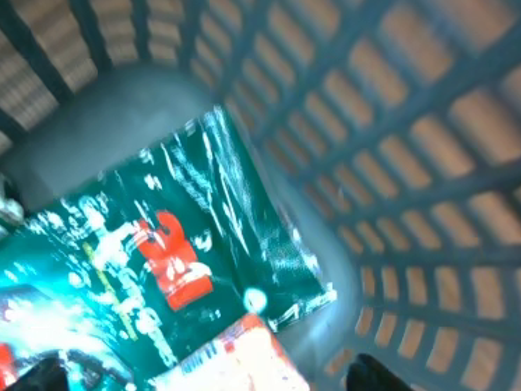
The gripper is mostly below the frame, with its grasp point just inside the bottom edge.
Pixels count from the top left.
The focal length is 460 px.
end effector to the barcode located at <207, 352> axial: 5.1 inches.
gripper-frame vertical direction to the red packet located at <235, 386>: Down.
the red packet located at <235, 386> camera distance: 10.0 inches.
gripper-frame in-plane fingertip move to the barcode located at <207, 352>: 0.1 inches to the left / 4.3 inches down.
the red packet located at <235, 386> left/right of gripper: Right.
